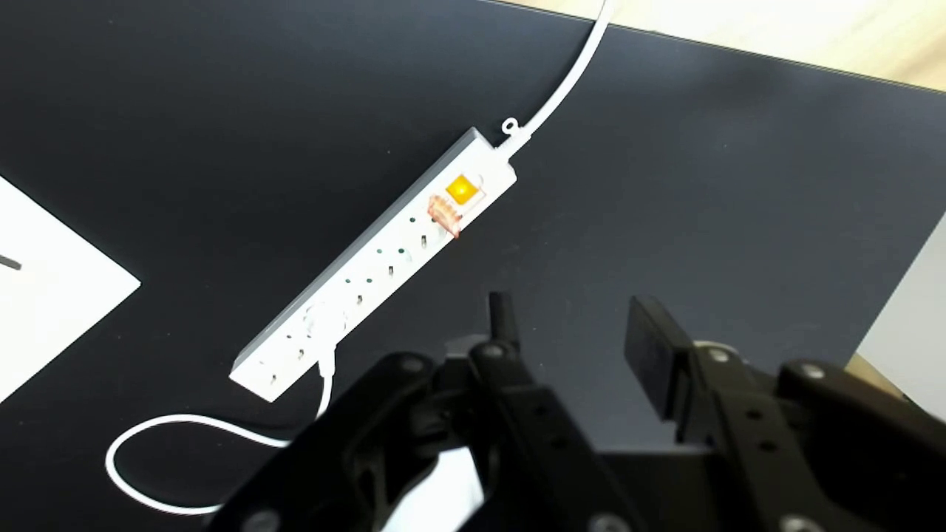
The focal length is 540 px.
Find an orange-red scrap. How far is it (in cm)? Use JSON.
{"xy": [443, 215], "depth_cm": 44.2}
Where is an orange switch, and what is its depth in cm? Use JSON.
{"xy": [461, 189], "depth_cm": 44.6}
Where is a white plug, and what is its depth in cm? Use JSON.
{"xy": [323, 324], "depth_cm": 47.9}
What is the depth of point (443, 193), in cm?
44.7
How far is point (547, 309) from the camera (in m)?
0.554
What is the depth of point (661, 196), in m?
0.507
